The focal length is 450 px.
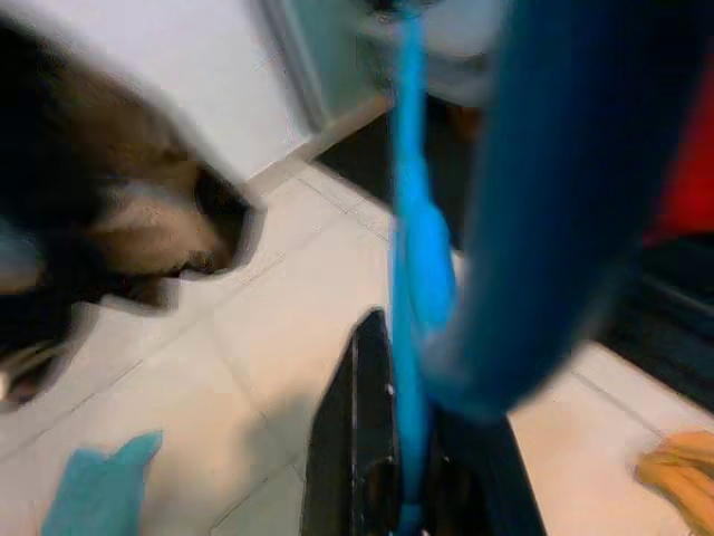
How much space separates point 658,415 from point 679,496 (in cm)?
13.9

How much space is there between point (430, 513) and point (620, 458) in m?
0.883

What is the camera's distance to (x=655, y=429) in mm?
774

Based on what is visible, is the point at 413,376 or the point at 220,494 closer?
the point at 413,376

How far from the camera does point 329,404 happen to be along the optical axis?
7.7 cm

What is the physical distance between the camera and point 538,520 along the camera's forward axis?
0.061m

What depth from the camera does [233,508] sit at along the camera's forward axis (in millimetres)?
859

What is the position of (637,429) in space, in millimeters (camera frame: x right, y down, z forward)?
(503, 317, 784)

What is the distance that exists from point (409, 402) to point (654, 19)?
65 millimetres

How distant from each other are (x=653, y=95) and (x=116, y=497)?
1169 mm

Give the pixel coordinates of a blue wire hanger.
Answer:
[420,257]

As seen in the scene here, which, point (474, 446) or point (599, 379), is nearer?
point (474, 446)

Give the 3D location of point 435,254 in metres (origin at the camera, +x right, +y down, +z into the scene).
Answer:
(0.016, 0.000, 0.088)

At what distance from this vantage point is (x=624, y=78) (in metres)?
0.047

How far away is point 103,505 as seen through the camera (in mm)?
934

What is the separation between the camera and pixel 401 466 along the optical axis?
0.067 m

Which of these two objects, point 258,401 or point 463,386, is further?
point 258,401

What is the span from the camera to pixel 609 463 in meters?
0.759
